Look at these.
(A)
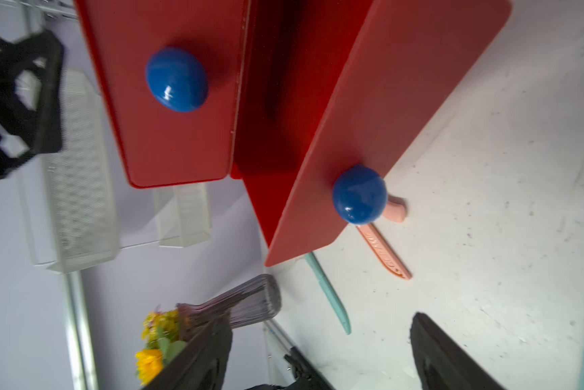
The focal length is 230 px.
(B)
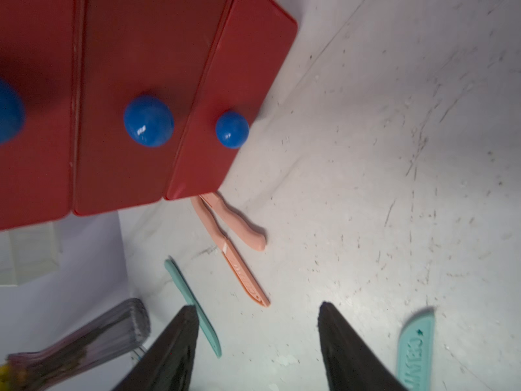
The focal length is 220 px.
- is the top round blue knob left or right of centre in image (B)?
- left
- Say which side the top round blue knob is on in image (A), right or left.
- left
